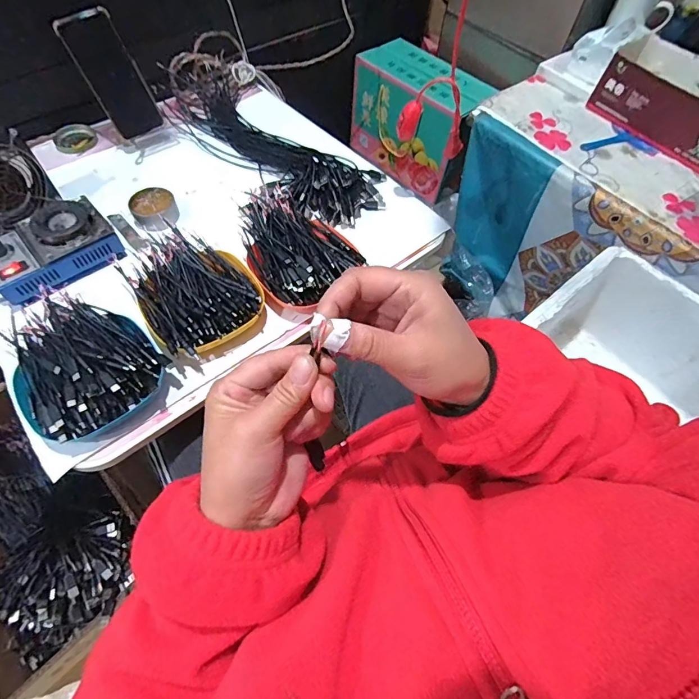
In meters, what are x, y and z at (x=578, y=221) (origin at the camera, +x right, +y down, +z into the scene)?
(0.399, -0.223, 0.714)

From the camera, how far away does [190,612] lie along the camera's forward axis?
234 mm

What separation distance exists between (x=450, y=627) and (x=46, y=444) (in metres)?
0.43

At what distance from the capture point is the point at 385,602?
0.24 metres

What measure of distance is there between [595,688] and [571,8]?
1.05 m

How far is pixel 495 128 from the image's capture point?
0.74m

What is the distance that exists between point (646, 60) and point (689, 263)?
42.4cm

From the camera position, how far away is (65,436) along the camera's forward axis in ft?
1.34

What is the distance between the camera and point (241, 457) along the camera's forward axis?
0.764 feet

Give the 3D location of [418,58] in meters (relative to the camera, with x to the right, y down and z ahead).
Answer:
(0.166, -0.701, 0.986)

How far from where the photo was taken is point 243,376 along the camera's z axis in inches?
10.20

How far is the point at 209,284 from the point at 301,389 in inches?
12.03

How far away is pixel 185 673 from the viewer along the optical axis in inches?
9.16

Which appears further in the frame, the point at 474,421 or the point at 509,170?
the point at 509,170

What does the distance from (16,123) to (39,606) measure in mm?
747

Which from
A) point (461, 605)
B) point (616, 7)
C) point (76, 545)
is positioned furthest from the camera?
point (616, 7)

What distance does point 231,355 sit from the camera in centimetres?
49.8

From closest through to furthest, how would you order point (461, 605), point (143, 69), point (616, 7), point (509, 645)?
point (509, 645) → point (461, 605) → point (143, 69) → point (616, 7)

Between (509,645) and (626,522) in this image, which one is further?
(626,522)

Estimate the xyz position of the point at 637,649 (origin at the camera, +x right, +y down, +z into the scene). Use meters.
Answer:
(0.124, 0.129, 0.176)

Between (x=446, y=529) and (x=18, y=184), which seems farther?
(x=18, y=184)

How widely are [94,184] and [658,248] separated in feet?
2.92

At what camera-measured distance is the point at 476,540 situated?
10.31 inches
